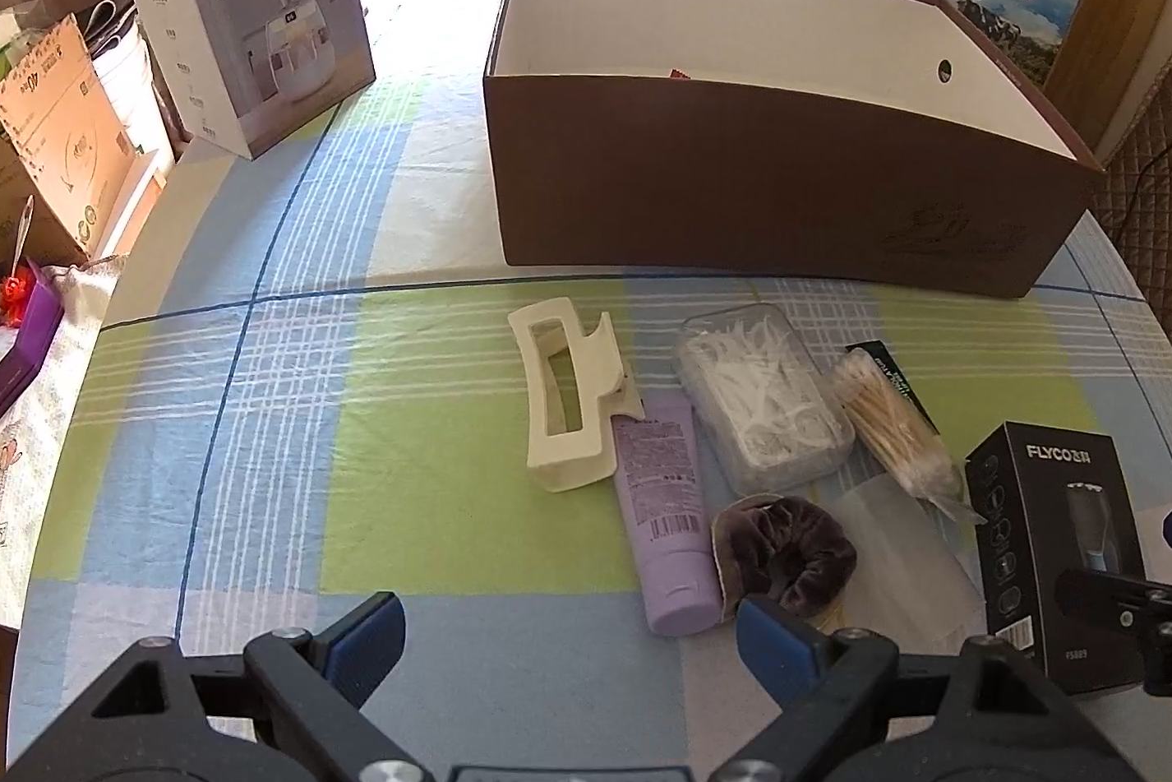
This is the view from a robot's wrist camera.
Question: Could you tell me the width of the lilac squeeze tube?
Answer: 3.2 cm

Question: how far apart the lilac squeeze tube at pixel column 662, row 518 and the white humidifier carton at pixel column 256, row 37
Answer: 41.6 cm

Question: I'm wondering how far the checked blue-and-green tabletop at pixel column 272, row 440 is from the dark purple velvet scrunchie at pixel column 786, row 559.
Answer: 23.9 cm

